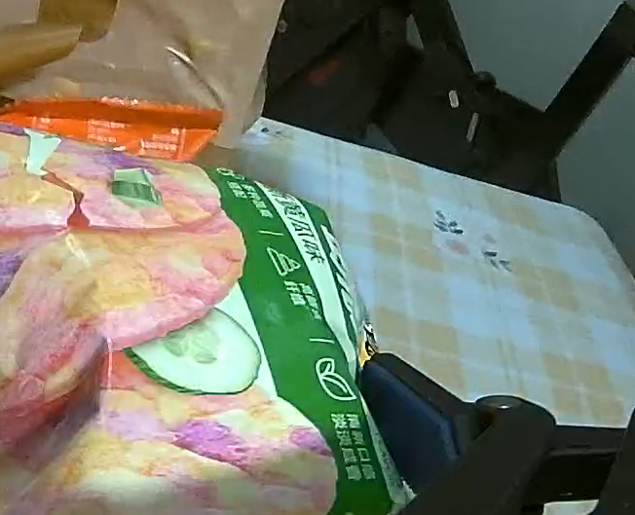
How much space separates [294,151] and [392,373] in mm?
397

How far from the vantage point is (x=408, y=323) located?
37.5cm

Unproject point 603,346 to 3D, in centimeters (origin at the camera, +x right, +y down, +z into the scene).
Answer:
(17.7, 5.6, 42.0)

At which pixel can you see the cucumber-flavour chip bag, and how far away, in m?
(112, 321), 0.099 m

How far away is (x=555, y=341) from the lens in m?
0.406

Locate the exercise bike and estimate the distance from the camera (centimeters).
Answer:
(432, 2), 121.5 centimeters

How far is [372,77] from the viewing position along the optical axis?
135.0cm

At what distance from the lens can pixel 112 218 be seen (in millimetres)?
113

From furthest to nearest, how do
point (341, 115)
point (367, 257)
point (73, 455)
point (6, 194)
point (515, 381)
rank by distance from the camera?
point (341, 115) → point (367, 257) → point (515, 381) → point (6, 194) → point (73, 455)

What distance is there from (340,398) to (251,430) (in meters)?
0.018

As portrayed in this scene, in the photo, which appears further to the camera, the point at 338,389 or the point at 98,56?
the point at 98,56

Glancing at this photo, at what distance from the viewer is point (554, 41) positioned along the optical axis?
1.315 m

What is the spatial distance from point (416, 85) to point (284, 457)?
1.253m

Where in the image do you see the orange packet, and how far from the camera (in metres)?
(112, 118), 0.207 metres

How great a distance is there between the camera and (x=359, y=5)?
4.208 feet

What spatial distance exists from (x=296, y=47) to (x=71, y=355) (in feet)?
4.577

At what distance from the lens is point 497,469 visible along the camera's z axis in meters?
0.081

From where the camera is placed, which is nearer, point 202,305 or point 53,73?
point 202,305

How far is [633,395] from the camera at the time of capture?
1.258 feet

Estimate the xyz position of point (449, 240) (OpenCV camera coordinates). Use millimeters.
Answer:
(86, -10, 468)

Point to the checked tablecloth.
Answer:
[463, 244]
